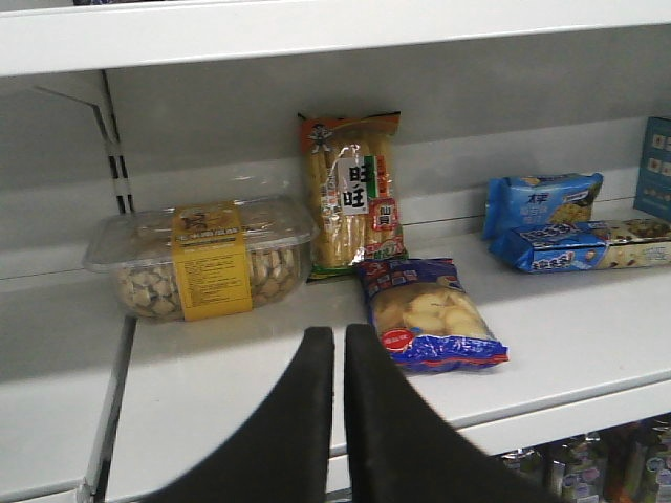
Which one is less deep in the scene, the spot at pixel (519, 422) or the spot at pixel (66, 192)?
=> When the spot at pixel (519, 422) and the spot at pixel (66, 192) are compared by distance to the camera, the closer is the spot at pixel (519, 422).
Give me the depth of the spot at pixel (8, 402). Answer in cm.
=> Seen from the camera, the spot at pixel (8, 402) lies at a depth of 44.9 centimetres.
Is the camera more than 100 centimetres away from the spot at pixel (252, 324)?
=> no
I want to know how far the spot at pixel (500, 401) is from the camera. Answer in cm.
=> Seen from the camera, the spot at pixel (500, 401) lies at a depth of 42.4 centimetres.
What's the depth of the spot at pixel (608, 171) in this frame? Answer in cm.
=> The depth at the spot at pixel (608, 171) is 78.7 centimetres.
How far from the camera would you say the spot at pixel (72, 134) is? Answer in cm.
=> The spot at pixel (72, 134) appears at a camera distance of 59.2 centimetres.
